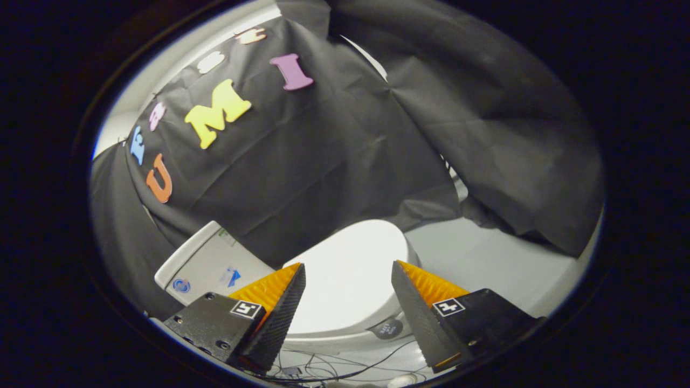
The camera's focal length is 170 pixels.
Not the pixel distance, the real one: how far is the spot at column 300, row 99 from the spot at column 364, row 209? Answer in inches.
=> 34.0 in.
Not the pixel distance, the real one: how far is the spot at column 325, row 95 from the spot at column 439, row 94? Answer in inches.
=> 24.1 in.
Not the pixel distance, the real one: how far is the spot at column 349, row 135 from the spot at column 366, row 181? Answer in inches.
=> 13.2 in.
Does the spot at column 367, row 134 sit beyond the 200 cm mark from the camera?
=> No.
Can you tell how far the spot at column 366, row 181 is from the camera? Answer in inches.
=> 41.2 in.
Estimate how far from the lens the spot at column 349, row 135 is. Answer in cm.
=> 94.0 cm.
